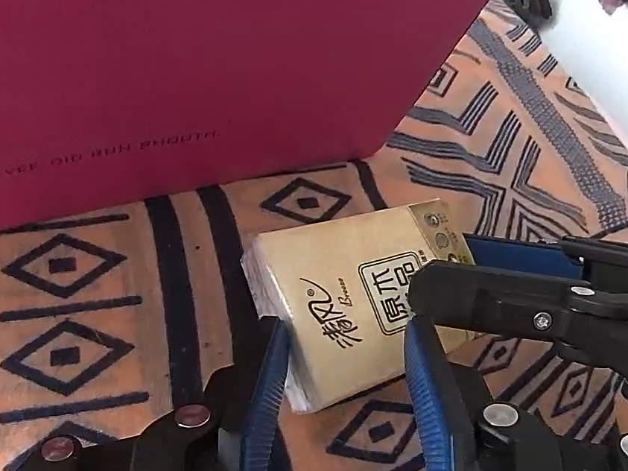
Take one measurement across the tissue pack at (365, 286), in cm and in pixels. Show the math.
Real size ≈ 5.1 cm
Edge pixels: (342, 218), (396, 378)
Size in the image = √((396 − 342)² + (378 − 218)²) = 169 px
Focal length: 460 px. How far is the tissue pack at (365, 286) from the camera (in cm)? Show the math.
Distance = focal length × real size ÷ size in the image = 460 × 5.1 ÷ 169 = 13.9 cm
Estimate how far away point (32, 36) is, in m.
0.081
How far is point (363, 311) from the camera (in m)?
0.130
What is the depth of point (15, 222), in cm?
12.6
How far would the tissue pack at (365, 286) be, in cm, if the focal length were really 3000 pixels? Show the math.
Distance = focal length × real size ÷ size in the image = 3000 × 5.1 ÷ 169 = 90.5 cm
